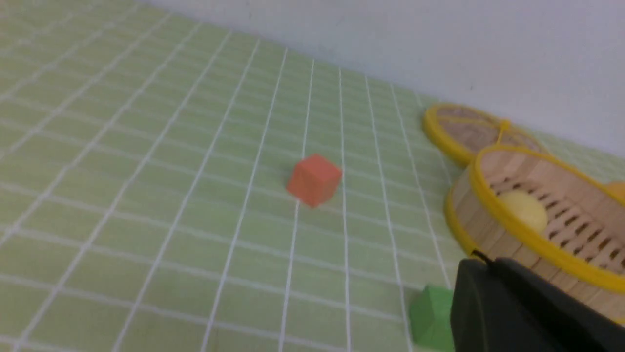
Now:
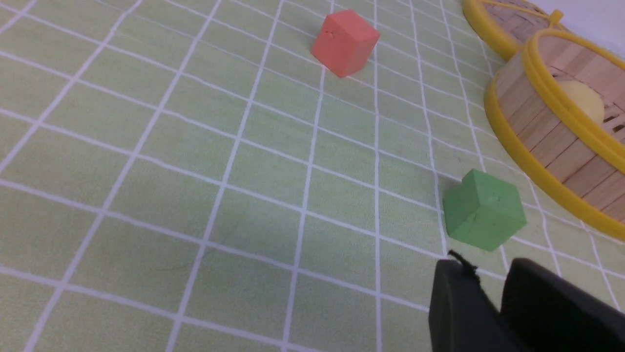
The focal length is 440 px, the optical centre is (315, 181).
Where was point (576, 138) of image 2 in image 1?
[521, 243]
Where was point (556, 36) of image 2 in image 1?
[501, 150]
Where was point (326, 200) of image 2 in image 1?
[301, 325]
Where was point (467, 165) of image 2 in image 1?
[429, 275]
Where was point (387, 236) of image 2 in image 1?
[358, 350]
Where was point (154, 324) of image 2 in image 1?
out of view
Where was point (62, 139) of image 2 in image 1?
[77, 300]
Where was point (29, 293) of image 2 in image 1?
out of view
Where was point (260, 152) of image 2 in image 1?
[243, 287]
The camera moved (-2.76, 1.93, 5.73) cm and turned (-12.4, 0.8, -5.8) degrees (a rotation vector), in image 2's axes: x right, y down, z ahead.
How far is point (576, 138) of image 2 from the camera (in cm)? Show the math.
In image 1: (521, 243)
Lens distortion: small
Without the rotation = (521, 243) rotated by (12.4, -0.8, 5.8) degrees = (509, 167)
Disparity in x = 509 - 576 = -67 px
Pixels from centre = 509 - 315 = 194 px
Depth = (focal length × move right - pixels from centre × move ahead) / disparity = (440 × (-2.76) - 194 × 5.73) / (-67) = (-1214.4 - 1111.62) / (-67) = -2326.02 / (-67) = 34.7 cm
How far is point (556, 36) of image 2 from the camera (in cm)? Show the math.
In image 1: (501, 150)
Lens distortion: small
Without the rotation = (501, 150) rotated by (12.4, -0.8, 5.8) degrees = (507, 72)
Disparity in x = 507 - 556 = -49 px
Pixels from centre = 507 - 315 = 192 px
Depth = (focal length × move right - pixels from centre × move ahead) / disparity = (440 × (-2.76) - 192 × 5.73) / (-49) = (-1214.4 - 1100.16) / (-49) = -2314.56 / (-49) = 47.2 cm
